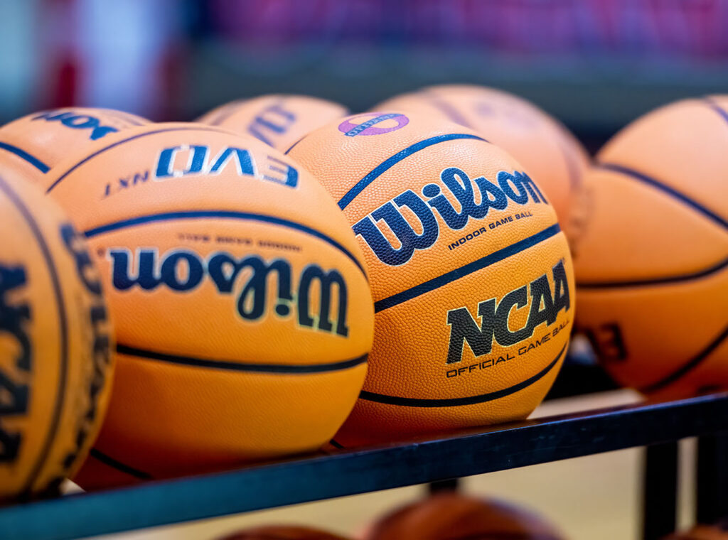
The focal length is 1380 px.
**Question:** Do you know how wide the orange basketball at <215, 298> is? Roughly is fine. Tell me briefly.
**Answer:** 9 inches, roughly.

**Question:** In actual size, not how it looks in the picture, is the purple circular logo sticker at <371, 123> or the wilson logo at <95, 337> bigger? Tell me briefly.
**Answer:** The wilson logo is larger.

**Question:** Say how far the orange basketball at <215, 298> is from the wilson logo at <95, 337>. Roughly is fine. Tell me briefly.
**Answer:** That's roughly 4 inches.

